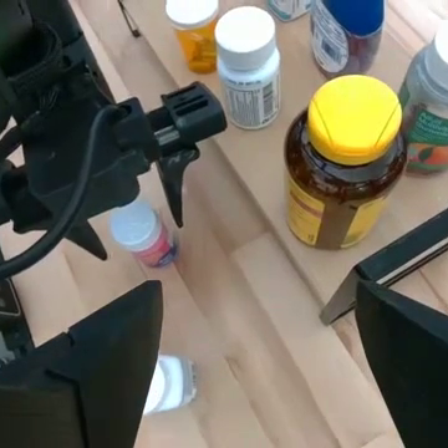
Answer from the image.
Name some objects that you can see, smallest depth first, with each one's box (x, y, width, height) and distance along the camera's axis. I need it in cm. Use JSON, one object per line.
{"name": "white pill bottle", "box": [143, 355, 54, 61], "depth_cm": 27.8}
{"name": "white pill bottle", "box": [215, 6, 66, 123], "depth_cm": 28.6}
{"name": "clear bottle white cap", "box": [215, 6, 61, 65], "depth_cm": 28.7}
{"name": "small pink bottle", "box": [110, 198, 68, 70], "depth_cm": 31.4}
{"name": "bottle with blue cap", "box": [311, 0, 74, 78], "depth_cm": 31.4}
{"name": "orange pill bottle", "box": [166, 0, 53, 73], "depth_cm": 33.4}

